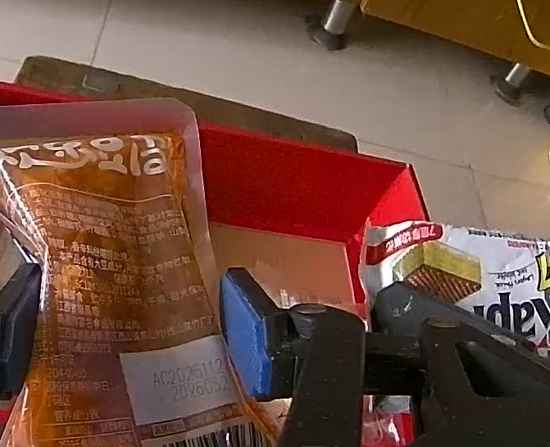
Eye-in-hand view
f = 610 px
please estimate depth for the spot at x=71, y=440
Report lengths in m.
Depth: 0.120m.
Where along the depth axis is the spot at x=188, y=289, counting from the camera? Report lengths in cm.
14.2cm or so.
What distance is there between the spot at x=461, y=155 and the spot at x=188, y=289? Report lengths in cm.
It's about 86.6cm.
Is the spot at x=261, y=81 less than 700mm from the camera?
no
